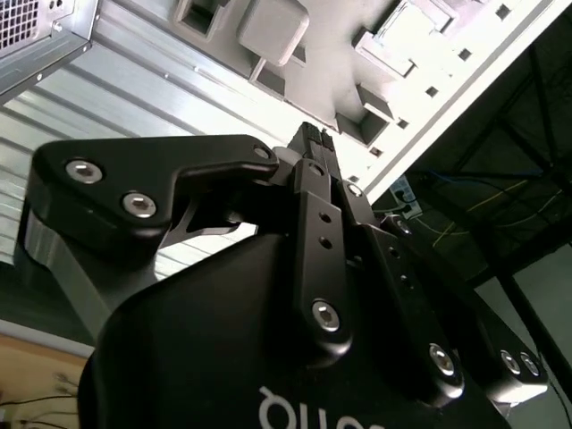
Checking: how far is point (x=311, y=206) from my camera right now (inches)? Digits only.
4.0

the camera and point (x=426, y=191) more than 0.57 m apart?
yes

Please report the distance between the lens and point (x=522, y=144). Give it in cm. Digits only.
110.9

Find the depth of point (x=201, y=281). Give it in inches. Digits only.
2.8

